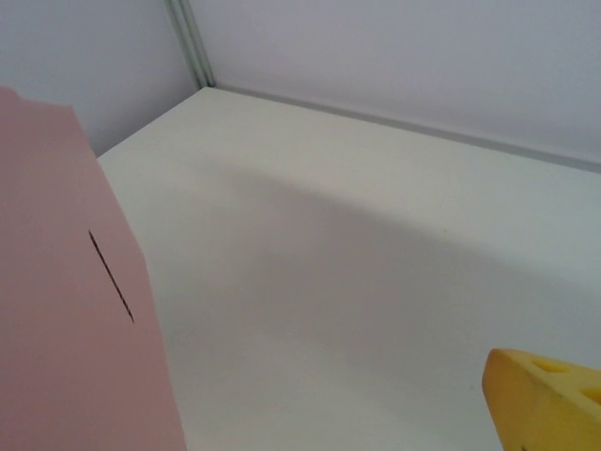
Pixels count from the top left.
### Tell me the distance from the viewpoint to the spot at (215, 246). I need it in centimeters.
46.3 centimeters

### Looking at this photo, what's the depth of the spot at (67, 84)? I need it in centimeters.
62.6 centimeters

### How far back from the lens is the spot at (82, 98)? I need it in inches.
25.7 inches

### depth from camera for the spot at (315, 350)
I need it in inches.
13.7 inches

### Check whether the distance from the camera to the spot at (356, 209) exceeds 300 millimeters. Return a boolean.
True

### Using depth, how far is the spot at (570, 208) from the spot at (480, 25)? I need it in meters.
0.246 meters

